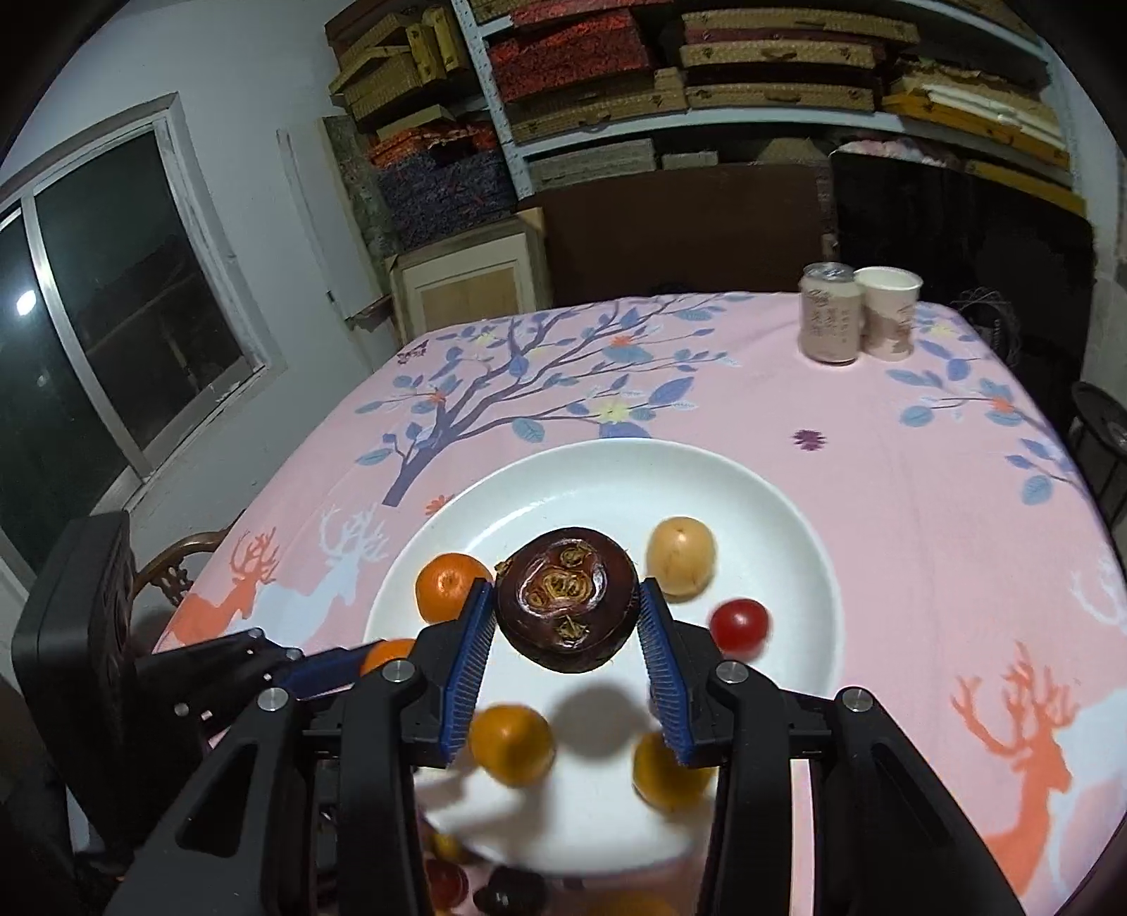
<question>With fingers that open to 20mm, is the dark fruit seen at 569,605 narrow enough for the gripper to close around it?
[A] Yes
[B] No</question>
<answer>B</answer>
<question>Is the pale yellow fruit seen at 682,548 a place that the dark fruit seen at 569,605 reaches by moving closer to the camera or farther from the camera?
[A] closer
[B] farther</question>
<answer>B</answer>
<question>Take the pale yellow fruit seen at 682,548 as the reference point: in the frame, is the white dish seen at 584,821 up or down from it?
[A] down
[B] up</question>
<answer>A</answer>
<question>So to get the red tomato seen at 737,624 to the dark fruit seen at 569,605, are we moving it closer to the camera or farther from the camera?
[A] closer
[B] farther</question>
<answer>A</answer>
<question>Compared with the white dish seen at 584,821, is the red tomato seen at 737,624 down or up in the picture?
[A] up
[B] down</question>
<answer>A</answer>
